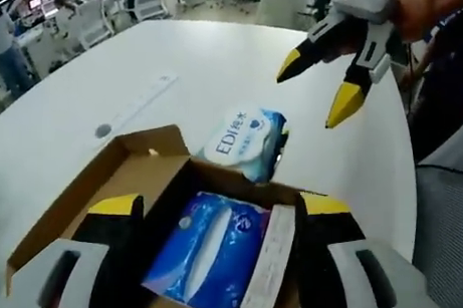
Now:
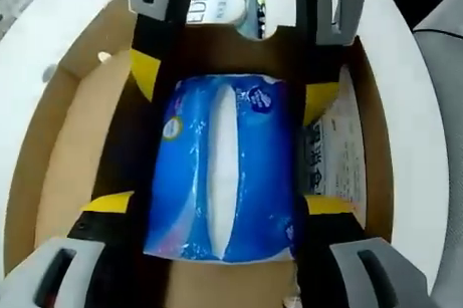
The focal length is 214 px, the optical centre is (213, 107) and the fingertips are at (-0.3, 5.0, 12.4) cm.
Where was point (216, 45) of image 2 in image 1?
[229, 180]
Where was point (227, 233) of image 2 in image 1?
[196, 287]
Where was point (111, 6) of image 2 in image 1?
[165, 131]
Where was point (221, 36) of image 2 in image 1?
[232, 176]
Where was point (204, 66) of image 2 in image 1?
[219, 188]
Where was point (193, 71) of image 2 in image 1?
[210, 189]
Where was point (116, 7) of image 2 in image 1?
[168, 133]
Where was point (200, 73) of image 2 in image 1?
[214, 192]
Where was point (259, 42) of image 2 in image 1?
[259, 187]
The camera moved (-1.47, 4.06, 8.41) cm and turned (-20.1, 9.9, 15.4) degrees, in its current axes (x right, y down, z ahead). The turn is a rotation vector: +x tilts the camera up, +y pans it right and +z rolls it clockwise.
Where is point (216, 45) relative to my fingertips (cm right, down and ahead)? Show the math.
Same point in image 1: (229, 180)
Lens distortion: too large to triangulate
Depth: about 14.8 cm
Right of the camera = (x - centre x) * depth / focal length = (216 - 213) * 14.8 / 214 = 0.2 cm
Down from the camera = (y - centre y) * depth / focal length = (45 - 107) * 14.8 / 214 = -4.3 cm
Offset = (right, down, depth) - fingertips = (0.2, -4.3, 14.8) - (-0.3, 5.0, 12.4) = (0.5, -9.3, 2.4) cm
Between the fingers? no
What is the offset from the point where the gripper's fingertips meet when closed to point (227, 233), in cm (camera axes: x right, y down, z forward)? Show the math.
Same point in image 1: (196, 287)
Lens distortion: too large to triangulate
Depth: about 10.3 cm
Right of the camera: about 0.8 cm
Down from the camera: about 7.0 cm
Offset = (right, down, depth) - fingertips = (0.8, 7.0, 10.3) - (-0.3, 5.0, 12.4) = (1.1, 2.0, -2.1) cm
Between the fingers? no
